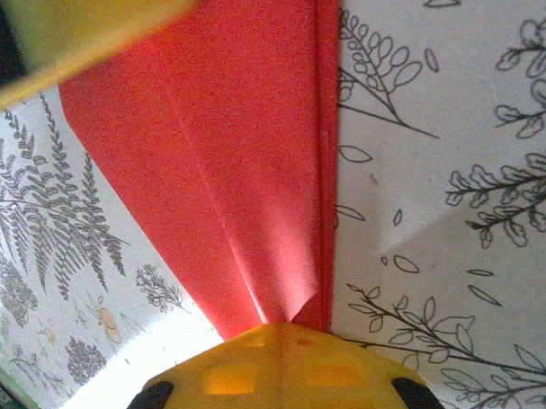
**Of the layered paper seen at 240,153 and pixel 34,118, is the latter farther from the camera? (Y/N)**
Y

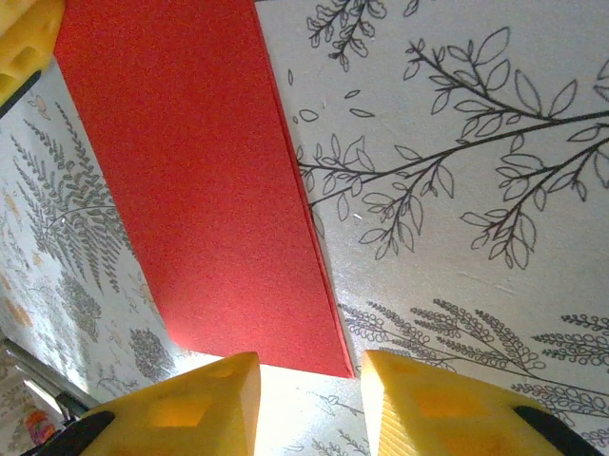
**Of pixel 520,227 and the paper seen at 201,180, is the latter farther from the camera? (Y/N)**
Y

